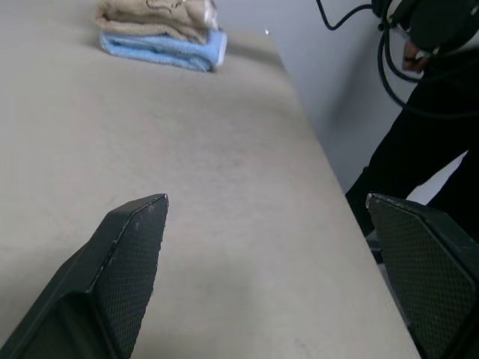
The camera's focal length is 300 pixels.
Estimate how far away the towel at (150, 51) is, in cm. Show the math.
Actual span ~ 16.0 cm
Edge pixels: (109, 53), (225, 50)
Span in pixels = sqrt((225 - 109)**2 + (53 - 50)**2) = 116 px
Distance = focal length * actual span / span in pixels = 300 * 16.0 / 116 = 41.4 cm
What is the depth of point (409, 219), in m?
0.078
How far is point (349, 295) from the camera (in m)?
0.184
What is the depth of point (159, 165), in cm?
24.1
